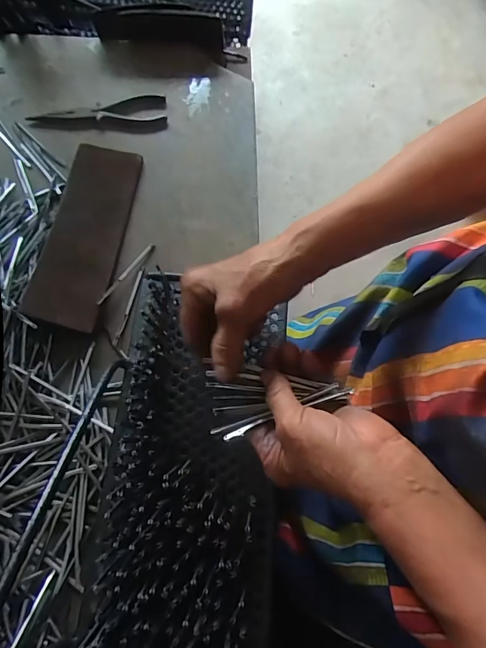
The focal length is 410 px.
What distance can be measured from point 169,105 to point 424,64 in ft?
3.54

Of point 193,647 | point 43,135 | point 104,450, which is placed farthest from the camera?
point 43,135

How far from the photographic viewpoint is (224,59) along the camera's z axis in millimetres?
612

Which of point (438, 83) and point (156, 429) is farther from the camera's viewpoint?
point (438, 83)

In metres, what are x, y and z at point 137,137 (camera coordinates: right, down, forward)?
(-0.146, -0.258, 0.568)

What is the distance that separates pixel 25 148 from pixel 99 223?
0.561 feet

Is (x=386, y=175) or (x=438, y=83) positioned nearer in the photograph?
(x=386, y=175)

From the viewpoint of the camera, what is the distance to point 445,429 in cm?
27.2

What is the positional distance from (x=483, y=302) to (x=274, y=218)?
0.89 metres

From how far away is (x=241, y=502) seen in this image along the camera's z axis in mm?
341

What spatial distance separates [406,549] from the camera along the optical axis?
236mm

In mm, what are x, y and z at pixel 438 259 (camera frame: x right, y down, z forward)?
(201, -66, 422)

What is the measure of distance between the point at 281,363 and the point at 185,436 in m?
0.11

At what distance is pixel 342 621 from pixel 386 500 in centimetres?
21.8

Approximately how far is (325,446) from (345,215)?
0.17 meters

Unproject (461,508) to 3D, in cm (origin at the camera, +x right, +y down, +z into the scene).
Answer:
(13.4, 11.3, 25.3)

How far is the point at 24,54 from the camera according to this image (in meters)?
0.61

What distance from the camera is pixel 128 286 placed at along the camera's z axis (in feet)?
1.62

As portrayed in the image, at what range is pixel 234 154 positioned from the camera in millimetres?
560

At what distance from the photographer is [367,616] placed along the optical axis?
1.236ft

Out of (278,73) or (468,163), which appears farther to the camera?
(278,73)

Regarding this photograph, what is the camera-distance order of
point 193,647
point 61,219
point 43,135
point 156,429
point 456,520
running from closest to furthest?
point 456,520, point 193,647, point 156,429, point 61,219, point 43,135

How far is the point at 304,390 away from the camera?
32.9cm
